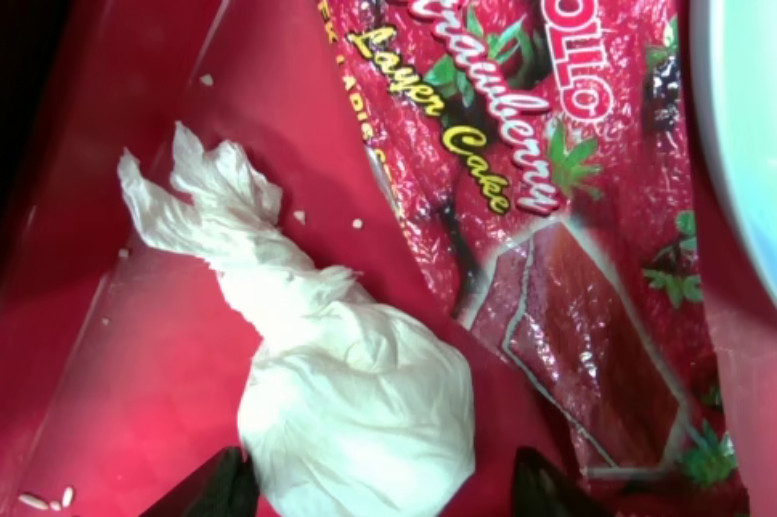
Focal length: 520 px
fingers to the red wrapper at (516, 93) forward along the gripper's axis = 22mm
Fingers up or down in cam image for the red wrapper at (516, 93) = up
tip-to-red tray at (98, 376) offset = 61mm to the left, then 6mm up, then 22mm forward
lateral gap from the jaws to the red wrapper at (516, 93) = 23mm to the right
